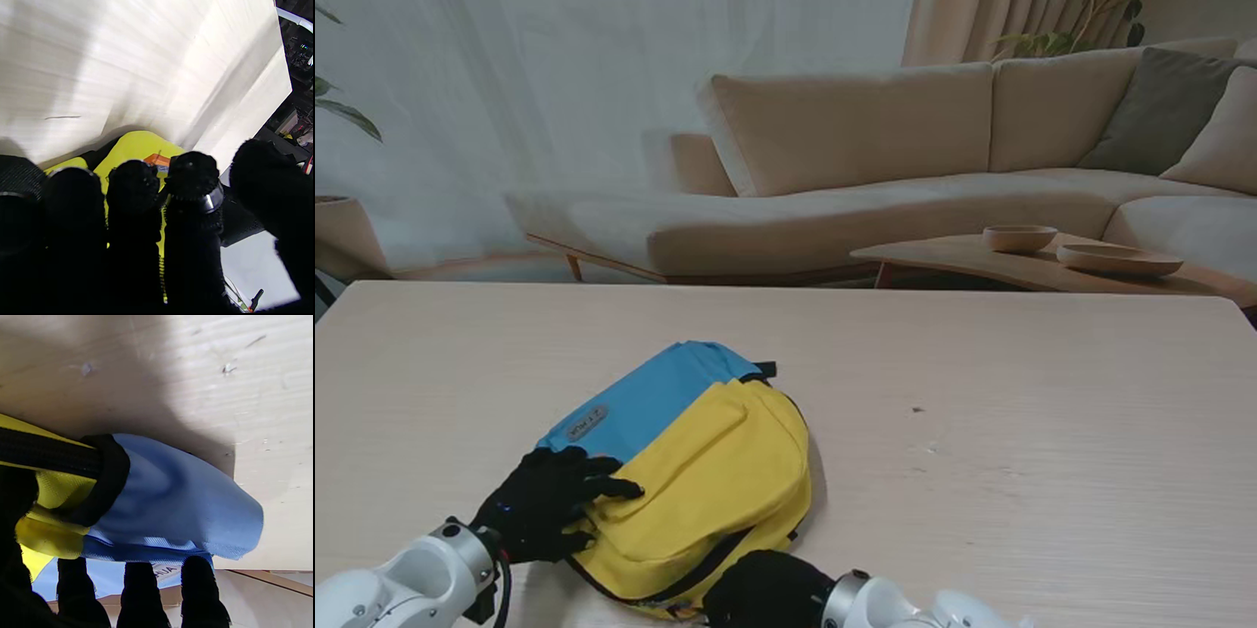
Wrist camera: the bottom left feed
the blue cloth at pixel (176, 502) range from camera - 10.8 centimeters
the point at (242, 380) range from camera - 9.7 centimeters
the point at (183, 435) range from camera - 12.5 centimeters
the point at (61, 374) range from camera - 8.7 centimeters
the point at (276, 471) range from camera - 16.0 centimeters
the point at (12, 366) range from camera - 8.2 centimeters
